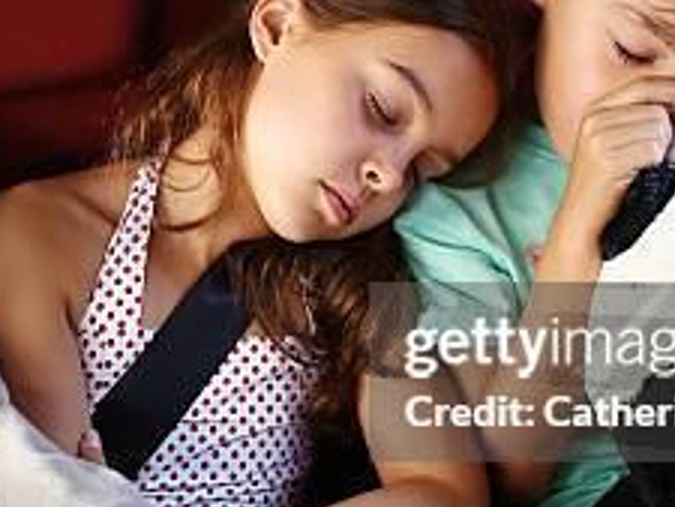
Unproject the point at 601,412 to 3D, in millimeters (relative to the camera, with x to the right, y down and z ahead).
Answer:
(203, 122, 975)

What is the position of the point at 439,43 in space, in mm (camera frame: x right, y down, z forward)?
(89, -186, 1062)

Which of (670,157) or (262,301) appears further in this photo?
(262,301)

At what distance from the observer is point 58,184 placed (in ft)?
3.69

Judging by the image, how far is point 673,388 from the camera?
888 millimetres

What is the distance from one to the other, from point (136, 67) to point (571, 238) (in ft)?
1.53

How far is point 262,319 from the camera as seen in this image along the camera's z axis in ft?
3.66

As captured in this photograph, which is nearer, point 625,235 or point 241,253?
point 625,235

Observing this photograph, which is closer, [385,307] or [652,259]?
[652,259]

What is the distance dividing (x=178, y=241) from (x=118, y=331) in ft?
0.36

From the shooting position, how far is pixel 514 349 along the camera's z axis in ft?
3.54

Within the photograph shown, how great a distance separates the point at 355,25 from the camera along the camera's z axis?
1071 millimetres

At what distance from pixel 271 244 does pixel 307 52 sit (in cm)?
19

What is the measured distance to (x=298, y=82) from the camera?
105 cm

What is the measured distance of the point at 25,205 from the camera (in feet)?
3.58

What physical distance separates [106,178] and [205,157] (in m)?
0.10

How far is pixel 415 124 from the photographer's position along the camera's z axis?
1046 mm

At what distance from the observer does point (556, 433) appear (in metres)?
1.08

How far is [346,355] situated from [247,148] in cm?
22

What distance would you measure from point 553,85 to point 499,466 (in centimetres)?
35

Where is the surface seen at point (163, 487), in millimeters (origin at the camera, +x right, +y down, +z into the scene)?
(-158, 210, 1088)
